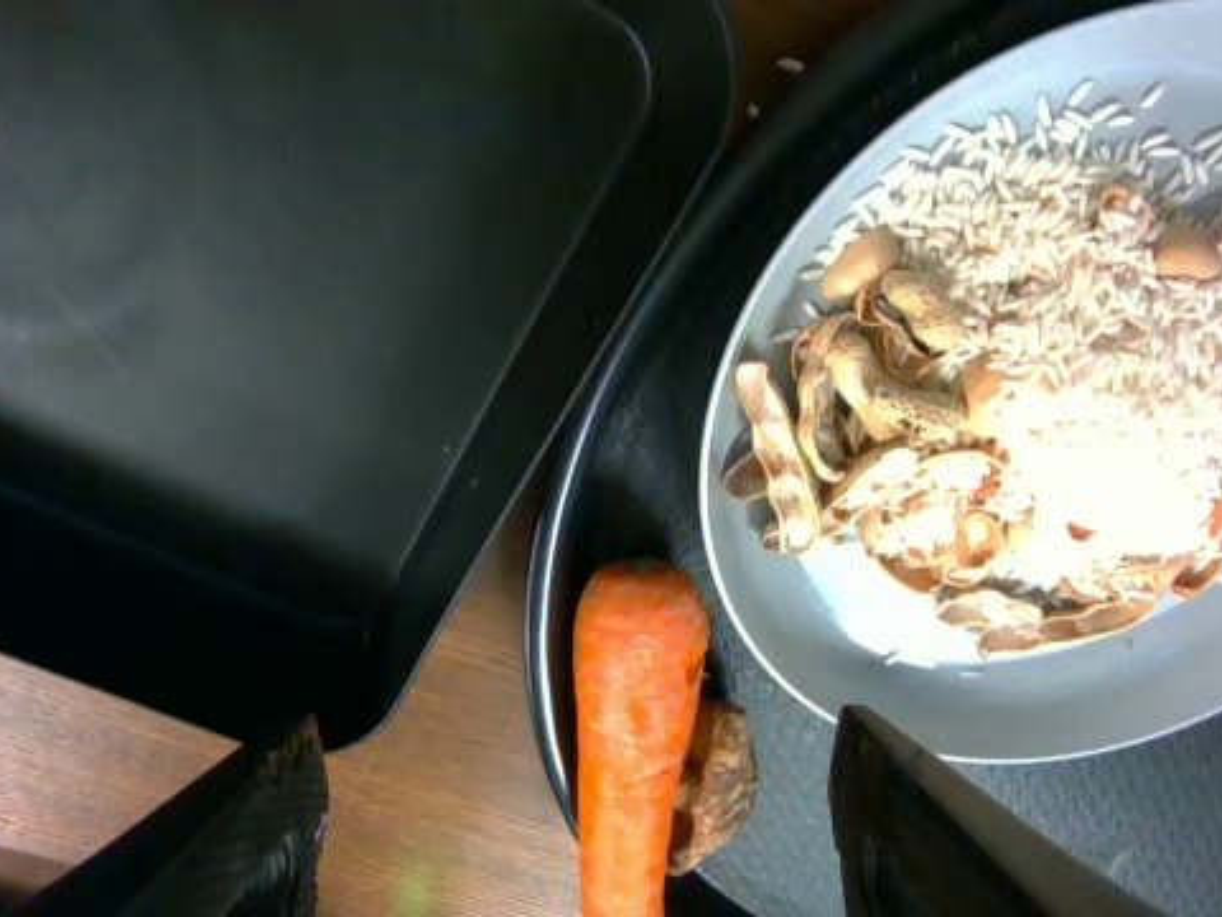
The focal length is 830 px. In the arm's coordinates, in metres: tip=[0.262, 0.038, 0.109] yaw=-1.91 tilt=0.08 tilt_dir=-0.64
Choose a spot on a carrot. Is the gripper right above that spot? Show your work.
Carrot: pixel (642, 615)
Spot straight below the gripper: (571, 441)
Offset right in the picture ≈ 0.017 m
Offset up in the picture ≈ -0.039 m
Picture right, in the arm's axes = (cos(yaw), sin(yaw)) = (cos(-1.91), sin(-1.91)) = (-0.333, -0.943)
Picture up, in the arm's axes = (-sin(yaw), cos(yaw)) = (0.943, -0.333)
Move = offset right · picture right + offset up · picture up = 0.017 · (-0.333, -0.943) + (-0.039) · (0.943, -0.333) = (-0.042, -0.003) m
Target = tip + move = (0.262, 0.038) + (-0.042, -0.003) = (0.220, 0.035) m
Distance to move = √((-0.042)² + (-0.003)²) = 0.042 m
Lined up (within 0.02 m)? 0.042 ≥ 0.02, so no
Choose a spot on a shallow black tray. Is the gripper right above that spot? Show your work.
Shallow black tray: pixel (212, 250)
Spot straight below the gripper: (571, 441)
Offset right in the picture ≈ -0.081 m
Offset up in the picture ≈ 0.040 m
Picture right, in the arm's axes = (cos(yaw), sin(yaw)) = (cos(-1.91), sin(-1.91)) = (-0.333, -0.943)
Picture up, in the arm's axes = (-sin(yaw), cos(yaw)) = (0.943, -0.333)
Move = offset right · picture right + offset up · picture up = -0.081 · (-0.333, -0.943) + 0.040 · (0.943, -0.333) = (0.065, 0.063) m
Target = tip + move = (0.262, 0.038) + (0.065, 0.063) = (0.327, 0.101) m
Distance to move = √(0.065² + 0.063²) = 0.091 m
Lined up (within 0.02 m)? 0.091 ≥ 0.02, so no
